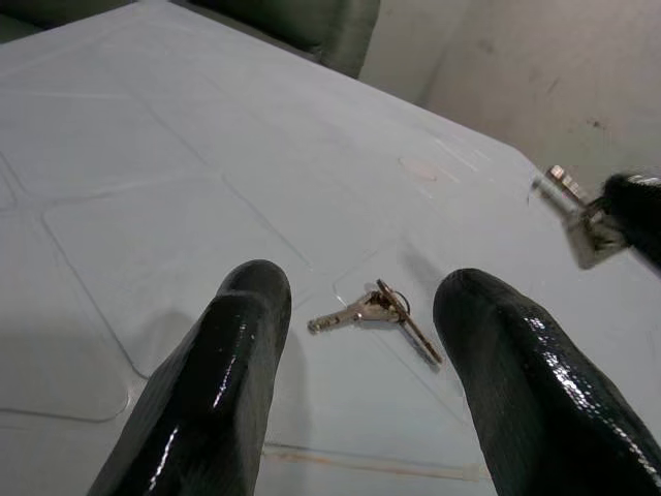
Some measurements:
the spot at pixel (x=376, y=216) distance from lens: 340 mm
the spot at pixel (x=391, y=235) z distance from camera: 325 mm
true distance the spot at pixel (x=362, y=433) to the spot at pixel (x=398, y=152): 407 mm
